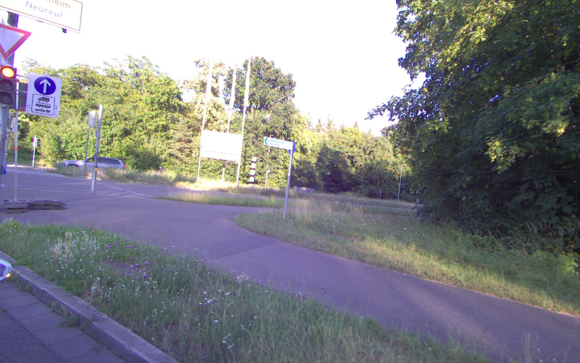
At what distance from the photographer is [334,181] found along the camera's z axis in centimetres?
7365

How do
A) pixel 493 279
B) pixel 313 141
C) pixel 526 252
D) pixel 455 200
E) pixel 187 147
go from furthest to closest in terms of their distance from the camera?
pixel 313 141 → pixel 187 147 → pixel 455 200 → pixel 526 252 → pixel 493 279

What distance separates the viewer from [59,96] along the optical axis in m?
6.99

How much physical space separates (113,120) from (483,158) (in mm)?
45290

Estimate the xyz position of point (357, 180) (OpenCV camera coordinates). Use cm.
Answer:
(1446, -194, 6522)

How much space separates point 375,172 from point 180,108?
40.5 metres

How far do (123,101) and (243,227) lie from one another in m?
57.1

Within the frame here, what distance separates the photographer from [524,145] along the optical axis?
6224 mm

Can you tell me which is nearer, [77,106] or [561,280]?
[561,280]

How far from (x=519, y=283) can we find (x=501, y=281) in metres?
0.30

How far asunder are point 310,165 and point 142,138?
2873 centimetres

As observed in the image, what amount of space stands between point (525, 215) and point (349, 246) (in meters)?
5.95

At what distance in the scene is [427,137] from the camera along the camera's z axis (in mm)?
10503

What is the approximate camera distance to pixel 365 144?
65301mm

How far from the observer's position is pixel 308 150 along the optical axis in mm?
60470

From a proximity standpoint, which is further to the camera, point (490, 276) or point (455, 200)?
point (455, 200)

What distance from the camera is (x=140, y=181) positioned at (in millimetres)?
21034

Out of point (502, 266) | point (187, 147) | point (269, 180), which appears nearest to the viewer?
point (502, 266)

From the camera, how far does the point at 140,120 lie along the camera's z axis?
53.5m

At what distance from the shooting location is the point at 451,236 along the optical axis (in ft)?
29.2

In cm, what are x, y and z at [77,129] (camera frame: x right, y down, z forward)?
(-2758, -753, 3846)

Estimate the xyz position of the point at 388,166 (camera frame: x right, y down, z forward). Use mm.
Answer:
(23030, -5296, 70405)

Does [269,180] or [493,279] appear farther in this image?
[269,180]
